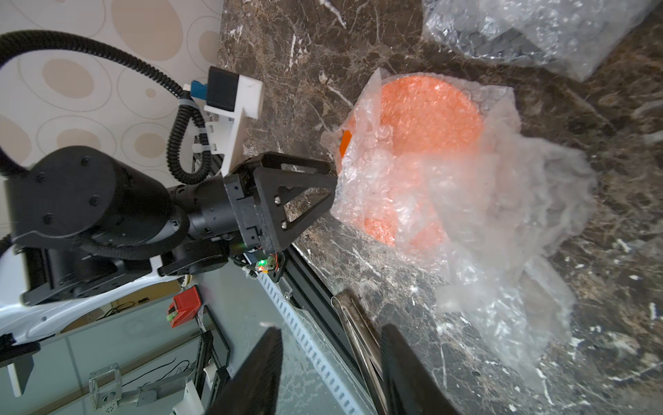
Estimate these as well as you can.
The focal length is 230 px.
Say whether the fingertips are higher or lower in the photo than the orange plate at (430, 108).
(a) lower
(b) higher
(a) lower
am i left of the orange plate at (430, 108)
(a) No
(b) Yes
(b) Yes
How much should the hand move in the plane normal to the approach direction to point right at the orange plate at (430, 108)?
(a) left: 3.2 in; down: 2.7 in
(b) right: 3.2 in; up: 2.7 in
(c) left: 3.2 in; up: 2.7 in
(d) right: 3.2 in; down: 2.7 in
(b) right: 3.2 in; up: 2.7 in
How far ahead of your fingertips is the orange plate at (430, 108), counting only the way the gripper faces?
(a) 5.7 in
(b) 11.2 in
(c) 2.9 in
(a) 5.7 in
